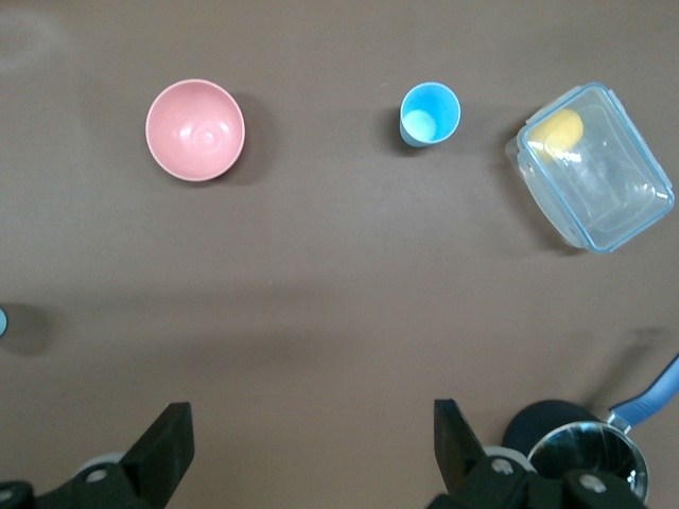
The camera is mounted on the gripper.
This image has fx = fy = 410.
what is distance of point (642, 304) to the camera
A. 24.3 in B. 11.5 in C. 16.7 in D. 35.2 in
A
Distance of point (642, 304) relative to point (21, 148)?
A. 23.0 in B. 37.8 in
B
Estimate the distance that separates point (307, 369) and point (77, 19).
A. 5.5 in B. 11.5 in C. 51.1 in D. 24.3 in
D
